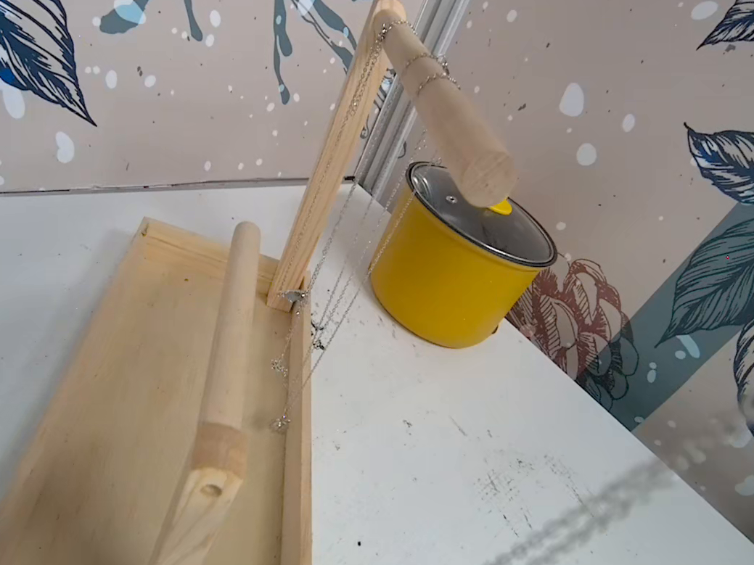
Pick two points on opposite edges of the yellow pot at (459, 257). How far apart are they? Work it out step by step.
Actual span ≈ 14.7 cm
Edges: (386, 228), (519, 296)
Apparent span = √((519 − 386)² + (296 − 228)²) = 149 px
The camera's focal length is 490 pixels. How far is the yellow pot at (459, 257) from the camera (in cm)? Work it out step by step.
Distance = focal length × actual span ÷ apparent span = 490 × 14.7 ÷ 149 = 48.3 cm
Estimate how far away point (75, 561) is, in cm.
24.8
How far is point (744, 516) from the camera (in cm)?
55.4
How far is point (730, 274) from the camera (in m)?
0.506
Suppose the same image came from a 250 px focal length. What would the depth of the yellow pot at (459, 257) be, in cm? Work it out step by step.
Distance = focal length × actual span ÷ apparent span = 250 × 14.7 ÷ 149 = 24.7 cm
